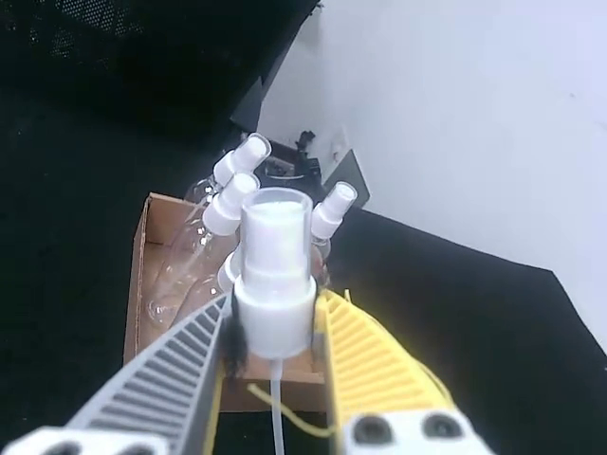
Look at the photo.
Question: How far is point (x=271, y=78) from where the picture was taken, in inches? No need to be exact.
Answer: ~72 inches

Question: What's the range from the camera to point (x=184, y=122), in inches? No need to be exact.
Answer: ~26 inches

Question: Checking: how far is point (x=184, y=122) from point (x=45, y=26), in inches? No need to be exact.
Answer: ~8 inches

